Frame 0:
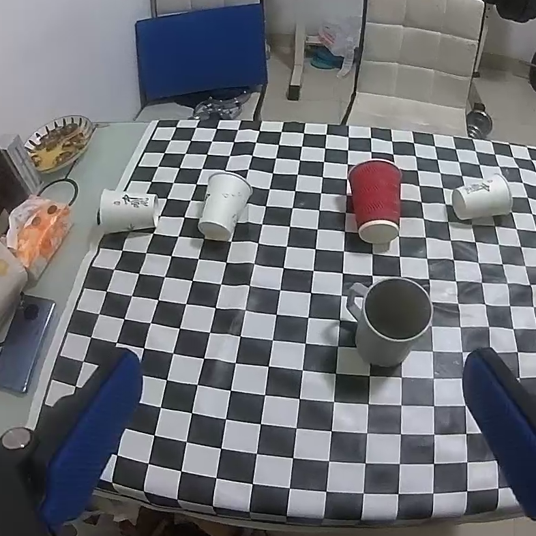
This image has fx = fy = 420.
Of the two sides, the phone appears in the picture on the left.
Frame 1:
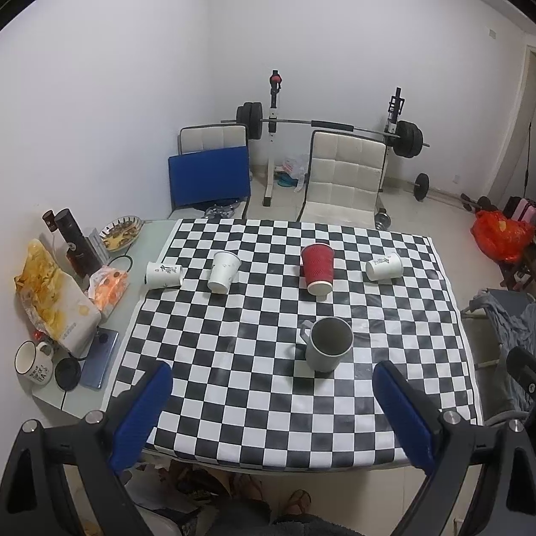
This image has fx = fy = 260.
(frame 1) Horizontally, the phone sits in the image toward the left.
